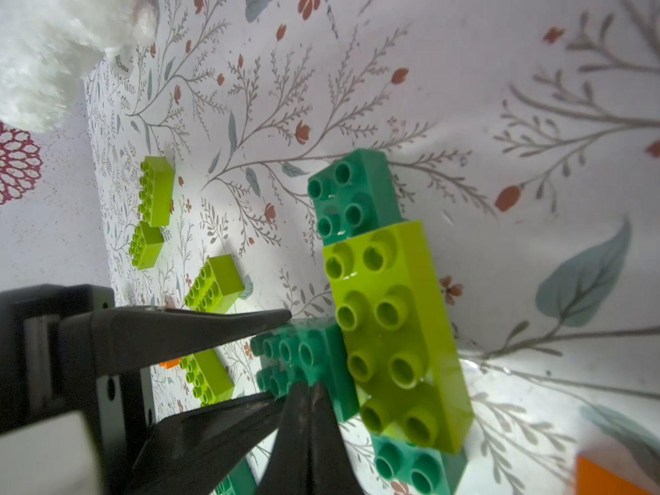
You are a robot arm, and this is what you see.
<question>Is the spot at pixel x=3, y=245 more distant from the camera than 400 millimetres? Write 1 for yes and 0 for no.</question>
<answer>1</answer>
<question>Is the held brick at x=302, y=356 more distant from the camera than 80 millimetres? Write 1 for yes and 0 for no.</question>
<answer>1</answer>
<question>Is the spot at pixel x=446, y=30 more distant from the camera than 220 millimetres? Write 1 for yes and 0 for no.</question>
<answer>0</answer>
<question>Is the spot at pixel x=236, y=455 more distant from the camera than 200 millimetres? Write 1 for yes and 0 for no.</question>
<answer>0</answer>
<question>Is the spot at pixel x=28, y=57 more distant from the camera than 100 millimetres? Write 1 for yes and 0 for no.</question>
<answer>1</answer>
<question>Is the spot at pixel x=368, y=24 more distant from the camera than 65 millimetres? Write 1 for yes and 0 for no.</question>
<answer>1</answer>
